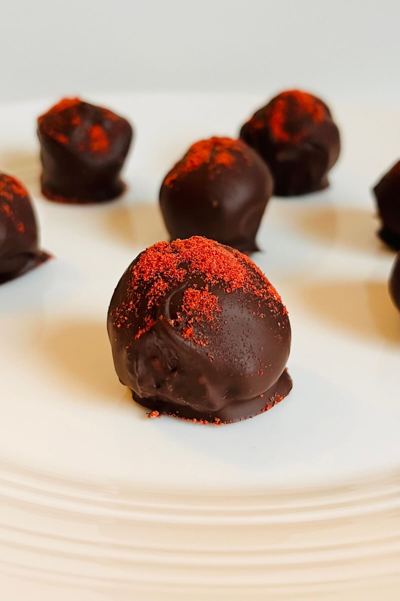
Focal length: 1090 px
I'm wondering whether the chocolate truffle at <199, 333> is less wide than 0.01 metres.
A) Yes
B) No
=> B) No
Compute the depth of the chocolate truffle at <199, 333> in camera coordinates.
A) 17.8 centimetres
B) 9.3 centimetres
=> A) 17.8 centimetres
